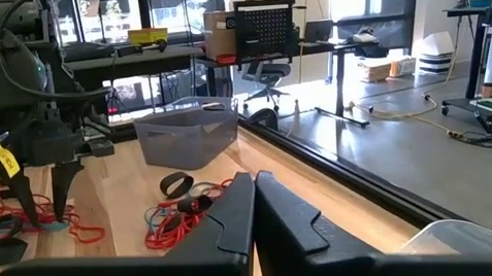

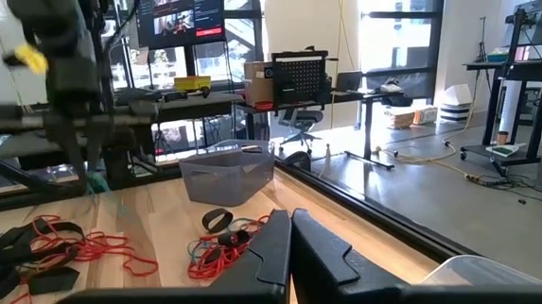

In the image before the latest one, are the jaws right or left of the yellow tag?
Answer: right
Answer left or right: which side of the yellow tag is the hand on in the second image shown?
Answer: right
